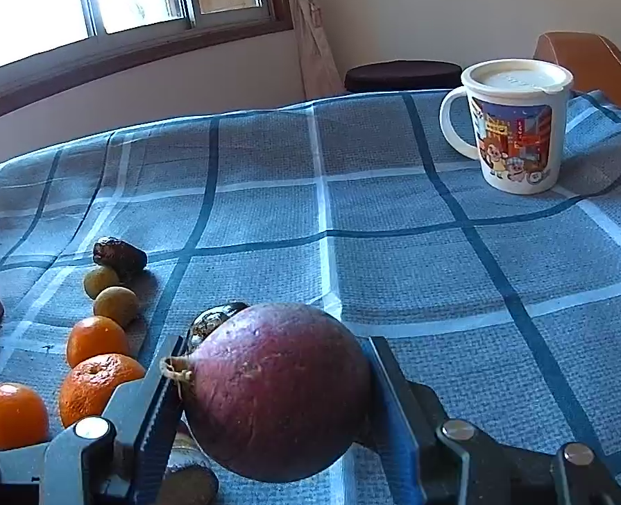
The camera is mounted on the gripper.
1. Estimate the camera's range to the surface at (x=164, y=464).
8cm.
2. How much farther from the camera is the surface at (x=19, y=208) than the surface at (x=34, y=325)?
17cm.
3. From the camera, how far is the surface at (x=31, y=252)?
34cm.
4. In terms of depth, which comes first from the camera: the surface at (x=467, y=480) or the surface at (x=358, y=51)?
The surface at (x=467, y=480).
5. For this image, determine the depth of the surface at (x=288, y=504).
14cm.
